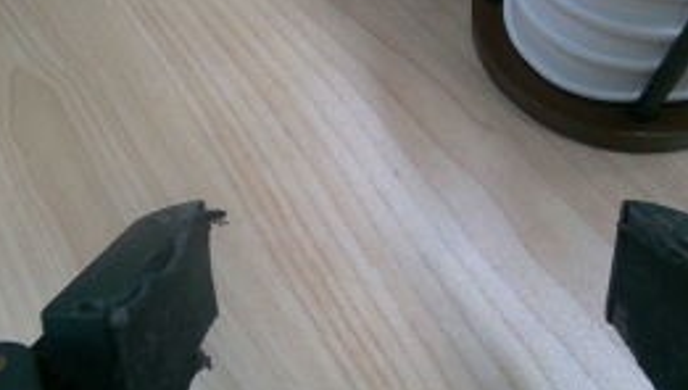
Check whether the distance from the camera to the spot at x=612, y=196 is below 43 centimeters. Answer yes or no. -> Yes
Can you tell me whether the spot at x=54, y=143 or the spot at x=510, y=77 is closer to the camera? -> The spot at x=510, y=77
Range to the spot at x=349, y=164? (Unit: centimeters) -> 19.2 centimeters
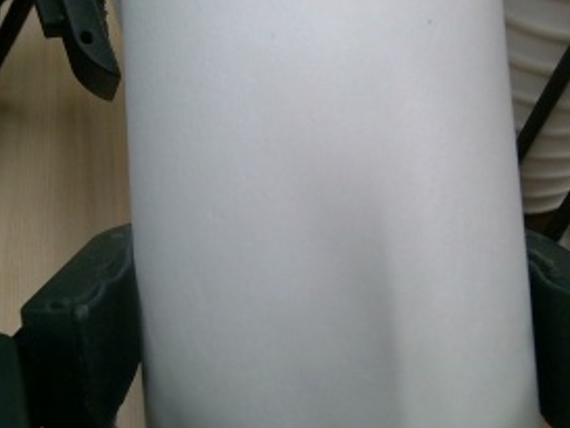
Check whether the distance from the camera to the spot at x=21, y=107 is below 70 centimeters. Answer yes or no. -> Yes
Range to the spot at x=445, y=239? (Unit: centimeters) -> 6.5 centimeters
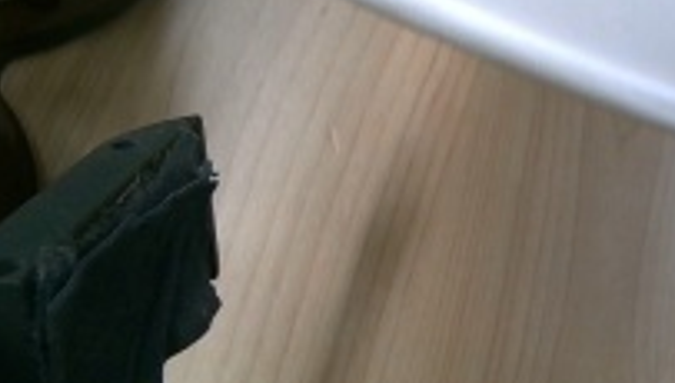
Check whether the distance from the camera to the spot at x=340, y=318 is below 40 centimeters. Answer yes or no. -> Yes
Range to the spot at x=626, y=58? (Unit: centimeters) -> 7.4 centimeters
